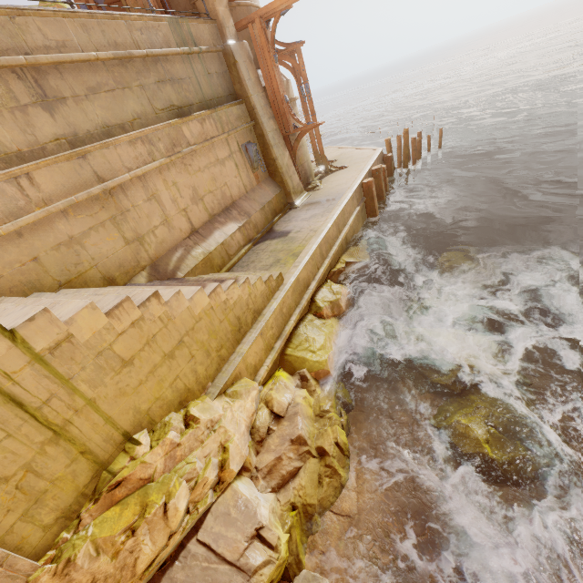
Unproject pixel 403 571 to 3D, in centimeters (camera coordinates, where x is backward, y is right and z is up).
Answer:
(-361, 138, -347)

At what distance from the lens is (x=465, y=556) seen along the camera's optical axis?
362 cm

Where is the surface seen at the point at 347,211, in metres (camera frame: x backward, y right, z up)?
(-10.13, 1.95, 2.77)

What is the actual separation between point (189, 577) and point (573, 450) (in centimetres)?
541

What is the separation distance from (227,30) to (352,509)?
12382mm

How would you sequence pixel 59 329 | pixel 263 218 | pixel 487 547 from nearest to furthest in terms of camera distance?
pixel 59 329 < pixel 487 547 < pixel 263 218

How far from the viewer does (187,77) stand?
785cm

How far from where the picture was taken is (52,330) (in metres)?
2.92

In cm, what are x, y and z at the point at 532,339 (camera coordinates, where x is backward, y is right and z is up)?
(-600, 496, -98)

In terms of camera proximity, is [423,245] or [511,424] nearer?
[511,424]

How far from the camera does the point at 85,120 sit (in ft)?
18.7

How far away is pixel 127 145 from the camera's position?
6.24 m

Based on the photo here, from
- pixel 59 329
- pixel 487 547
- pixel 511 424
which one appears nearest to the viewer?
pixel 59 329

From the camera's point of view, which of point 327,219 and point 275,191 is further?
point 275,191

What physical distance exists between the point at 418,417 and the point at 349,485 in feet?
5.66

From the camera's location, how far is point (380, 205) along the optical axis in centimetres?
1335

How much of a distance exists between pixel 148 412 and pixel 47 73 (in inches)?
242

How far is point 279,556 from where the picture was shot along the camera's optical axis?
352cm

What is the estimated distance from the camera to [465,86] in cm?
3959

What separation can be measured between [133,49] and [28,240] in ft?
16.3

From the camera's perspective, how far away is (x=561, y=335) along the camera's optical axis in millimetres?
5984

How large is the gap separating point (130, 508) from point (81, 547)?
1.57ft

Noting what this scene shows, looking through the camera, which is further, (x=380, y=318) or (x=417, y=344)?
(x=380, y=318)
